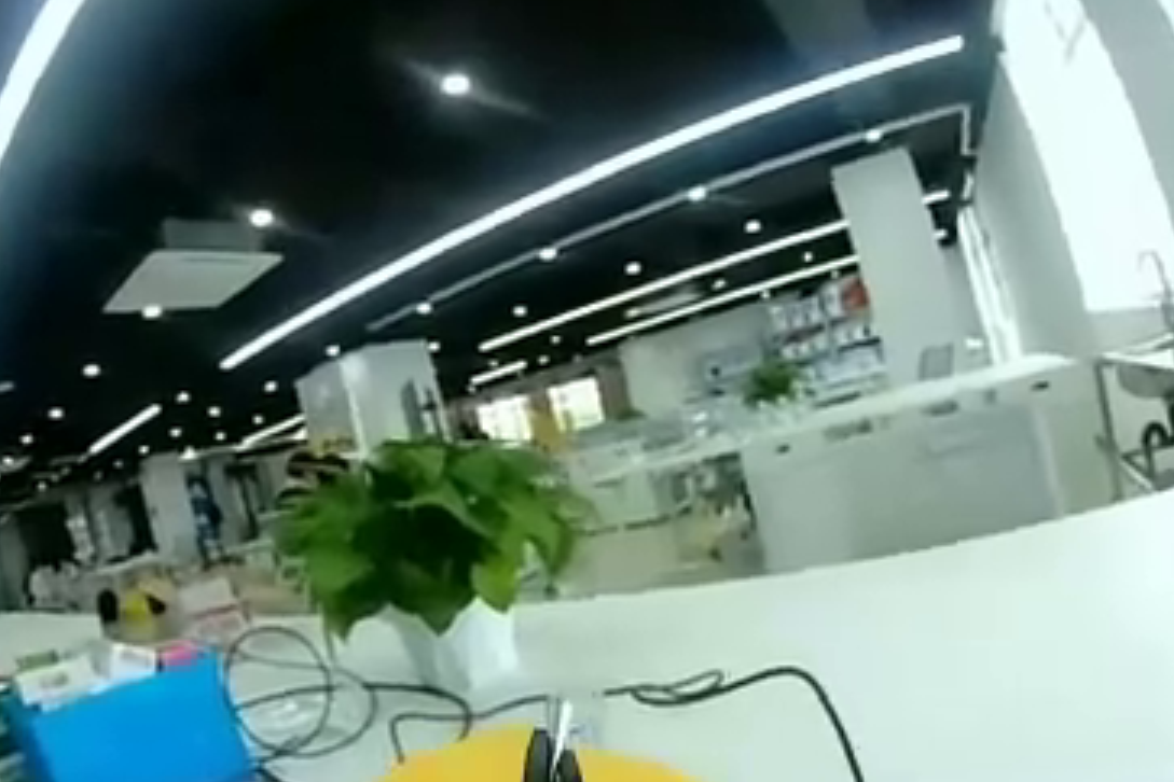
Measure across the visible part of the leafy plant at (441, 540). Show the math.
Real size ≈ 19.2 cm
Opposite edges: (384, 448), (476, 597)
Apparent size = √((476 − 384)² + (597 − 448)²) = 175 px
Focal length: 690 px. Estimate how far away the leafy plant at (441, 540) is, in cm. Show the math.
Distance from the camera = focal length × real size ÷ apparent size = 690 × 19.2 ÷ 175 = 75.7 cm
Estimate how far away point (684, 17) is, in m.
2.834
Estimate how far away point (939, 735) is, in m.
0.397
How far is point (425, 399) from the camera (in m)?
4.749
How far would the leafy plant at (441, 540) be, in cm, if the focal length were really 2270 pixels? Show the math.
Distance from the camera = focal length × real size ÷ apparent size = 2270 × 19.2 ÷ 175 = 249.1 cm
